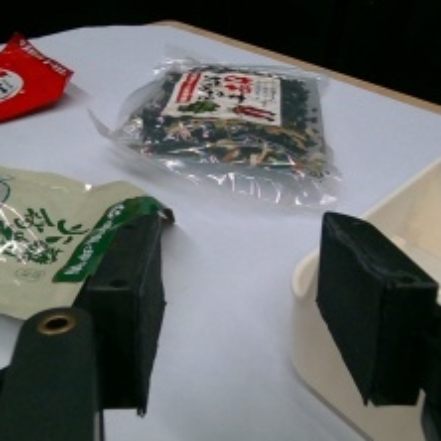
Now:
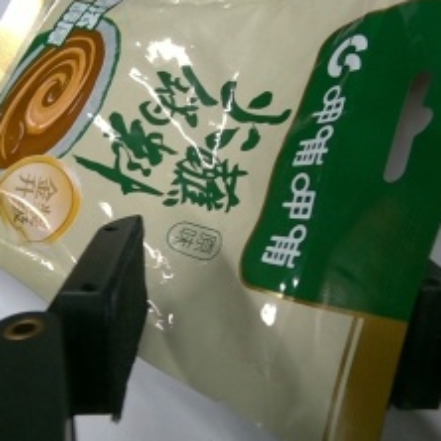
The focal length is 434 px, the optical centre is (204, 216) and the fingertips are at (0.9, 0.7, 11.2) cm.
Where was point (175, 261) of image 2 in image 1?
[19, 281]
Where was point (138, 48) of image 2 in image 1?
[18, 197]
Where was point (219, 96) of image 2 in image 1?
[56, 223]
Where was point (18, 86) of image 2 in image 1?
out of view
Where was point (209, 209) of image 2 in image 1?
[41, 263]
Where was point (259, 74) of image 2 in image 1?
[77, 217]
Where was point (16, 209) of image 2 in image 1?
out of view
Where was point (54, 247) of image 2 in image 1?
out of view
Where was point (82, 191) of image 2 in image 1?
out of view
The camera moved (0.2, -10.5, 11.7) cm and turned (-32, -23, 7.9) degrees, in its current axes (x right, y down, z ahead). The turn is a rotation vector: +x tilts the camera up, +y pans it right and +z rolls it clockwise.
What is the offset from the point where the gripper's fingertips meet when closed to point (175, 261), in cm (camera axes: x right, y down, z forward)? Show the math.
Same point in image 1: (19, 281)
Lens distortion: small
Corrected for the turn = (19, 281) rotated by (32, 23, -7.9) degrees = (195, 43)
Shift in y = 43 - 261 = -218 px
Pixels from centre = 43 - 216 = -173 px
Depth = (focal length · move down - pixels from centre · move ahead) / shift = (434 · (-10.5) - (-173) · 11.7) / (-218) = (-4557 - (-2024.1)) / (-218) = -2532.9 / (-218) = 11.6 cm
Right of the camera = (x - centre x) · depth / focal length = (175 - 204) · 11.6 / 434 = -0.8 cm
Down from the camera = (y - centre y) · depth / focal length = (261 - 216) · 11.6 / 434 = 1.2 cm
Offset = (right, down, depth) - fingertips = (-0.8, 1.2, 11.6) - (0.9, 0.7, 11.2) = (-1.7, 0.5, 0.4) cm
Would the fingertips close on that exact spot? yes
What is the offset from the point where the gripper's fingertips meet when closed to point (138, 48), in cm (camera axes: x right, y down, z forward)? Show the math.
Same point in image 1: (18, 197)
Lens distortion: small
Corrected for the turn = (18, 197) rotated by (32, 23, -7.9) degrees = (171, -51)
Shift in y = -51 - 48 = -99 px
Pixels from centre = -51 - 216 = -267 px
Depth = (focal length · move down - pixels from centre · move ahead) / shift = (434 · (-10.5) - (-267) · 11.7) / (-99) = (-4557 - (-3123.9)) / (-99) = -1433.1 / (-99) = 14.5 cm
Right of the camera = (x - centre x) · depth / focal length = (138 - 204) · 14.5 / 434 = -2.2 cm
Down from the camera = (y - centre y) · depth / focal length = (48 - 216) · 14.5 / 434 = -5.6 cm
Offset = (right, down, depth) - fingertips = (-2.2, -5.6, 14.5) - (0.9, 0.7, 11.2) = (-3.1, -6.3, 3.3) cm
Would the fingertips close on that exact spot? no
